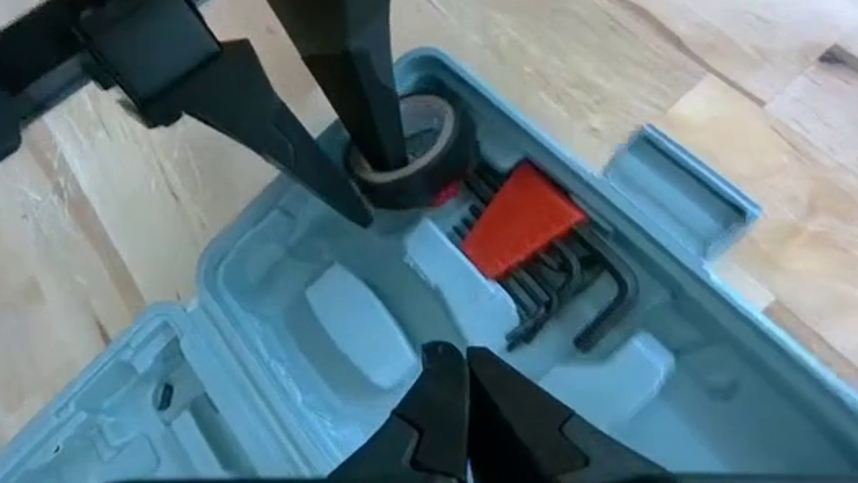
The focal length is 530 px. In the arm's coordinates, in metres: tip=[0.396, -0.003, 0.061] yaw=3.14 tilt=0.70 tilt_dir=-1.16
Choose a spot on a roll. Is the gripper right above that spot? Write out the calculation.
Roll: at (428, 142)
Where the gripper would land: (520, 393)
Error right in the image: about -0.024 m
Error up in the image: about 0.083 m
Image right, in the arm's axes = (cos(yaw), sin(yaw)) = (cos(3.14), sin(3.14)) = (-1.000, 0.002)
Image up, in the arm's axes = (-sin(yaw), cos(yaw)) = (-0.002, -1.000)
Move = error right * image right + error up * image up = -0.024 * (-1.000, 0.002) + 0.083 * (-0.002, -1.000) = (0.024, -0.083) m
Goal = tip + move = (0.396, -0.003) + (0.024, -0.083) = (0.420, -0.086) m
Length of the move = sqrt(0.024^2 + (-0.083)^2) = 0.086 m
Lined up (within 0.02 m)? 0.086 >= 0.02, so no
